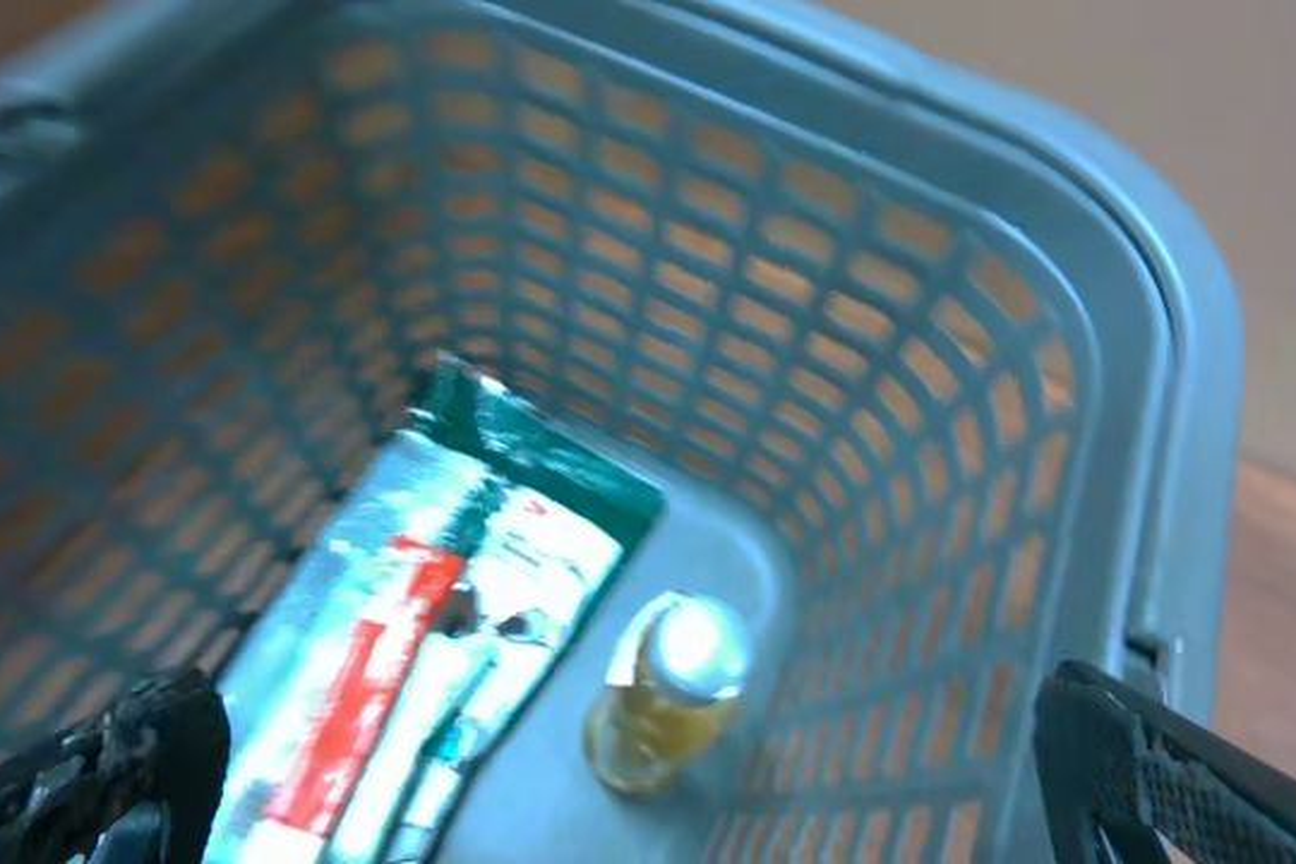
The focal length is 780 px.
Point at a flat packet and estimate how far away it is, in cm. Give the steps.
Pixel: (428, 637)
Opposite edges: (293, 579), (506, 727)
Span in pixels = √((506 - 293)² + (727 - 579)²) = 259 px
Physical span ≈ 12.1 cm
Distance from the camera = focal length · physical span / span in pixels = 780 · 12.1 / 259 = 36.4 cm
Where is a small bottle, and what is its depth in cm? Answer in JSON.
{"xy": [661, 685], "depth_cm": 23.6}
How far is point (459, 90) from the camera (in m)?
0.29
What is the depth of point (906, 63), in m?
0.23
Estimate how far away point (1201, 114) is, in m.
0.37
